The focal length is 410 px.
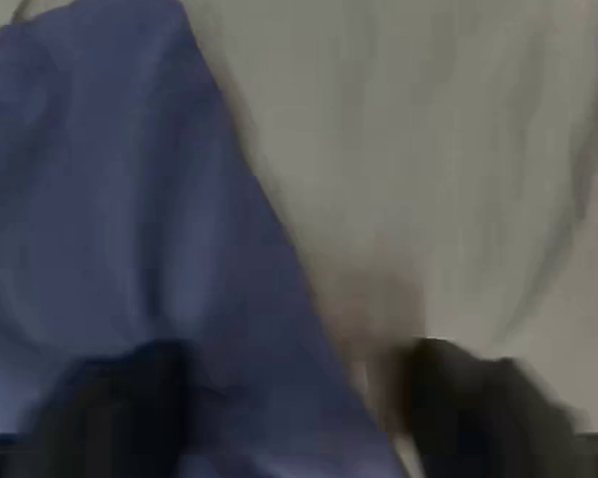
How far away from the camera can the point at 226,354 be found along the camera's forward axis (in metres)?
0.11

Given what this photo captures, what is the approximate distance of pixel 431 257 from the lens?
0.11m

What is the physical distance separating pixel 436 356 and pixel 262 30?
113 mm

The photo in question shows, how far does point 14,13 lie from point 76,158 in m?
0.08

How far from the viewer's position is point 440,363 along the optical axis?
9.7 centimetres

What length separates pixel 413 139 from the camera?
0.12 m

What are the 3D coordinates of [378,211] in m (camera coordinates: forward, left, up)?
(0.113, -0.022, 0.007)

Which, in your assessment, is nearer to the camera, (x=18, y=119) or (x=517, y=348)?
(x=517, y=348)

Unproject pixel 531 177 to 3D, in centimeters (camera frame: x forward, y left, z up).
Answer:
(11.5, -7.3, 1.7)

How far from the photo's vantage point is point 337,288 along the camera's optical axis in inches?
4.26

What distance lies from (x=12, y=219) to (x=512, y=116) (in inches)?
6.91

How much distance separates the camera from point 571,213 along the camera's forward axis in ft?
0.37

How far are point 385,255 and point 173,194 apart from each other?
0.07m

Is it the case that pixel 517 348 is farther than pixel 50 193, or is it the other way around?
pixel 50 193

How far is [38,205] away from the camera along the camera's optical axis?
125 mm

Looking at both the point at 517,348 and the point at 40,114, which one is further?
the point at 40,114

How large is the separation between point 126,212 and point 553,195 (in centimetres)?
13.4

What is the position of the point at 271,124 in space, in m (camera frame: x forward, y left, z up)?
(0.118, 0.008, 0.033)

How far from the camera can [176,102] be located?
0.12 meters

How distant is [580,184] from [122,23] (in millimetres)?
169

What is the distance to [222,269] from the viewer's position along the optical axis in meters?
0.12
